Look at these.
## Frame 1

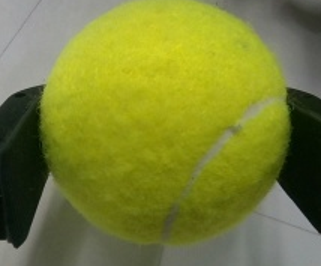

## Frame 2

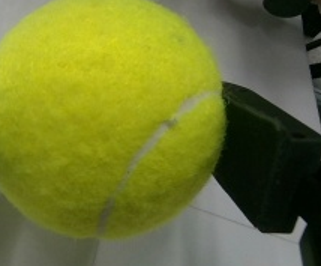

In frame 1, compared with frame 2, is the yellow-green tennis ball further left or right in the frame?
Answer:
Right.
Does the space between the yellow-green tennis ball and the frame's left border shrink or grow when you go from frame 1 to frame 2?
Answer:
Shrink.
